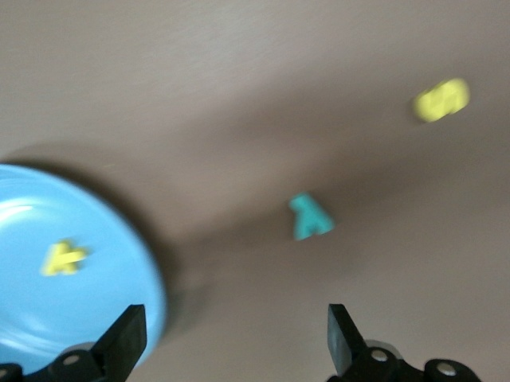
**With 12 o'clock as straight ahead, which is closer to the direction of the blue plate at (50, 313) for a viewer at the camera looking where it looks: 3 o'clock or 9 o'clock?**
9 o'clock.

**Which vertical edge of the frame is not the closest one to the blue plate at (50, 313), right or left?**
Right.

